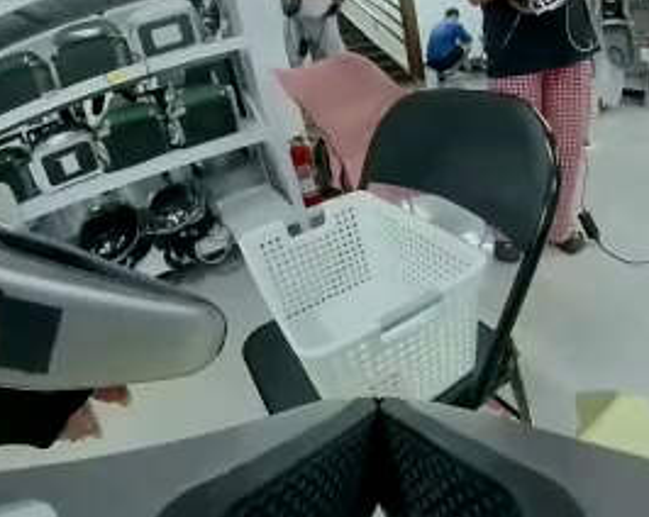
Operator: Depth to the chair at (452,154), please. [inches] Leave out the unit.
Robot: 21.3
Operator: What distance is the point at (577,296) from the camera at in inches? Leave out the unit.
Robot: 42.9
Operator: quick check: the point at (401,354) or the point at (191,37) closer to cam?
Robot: point at (401,354)
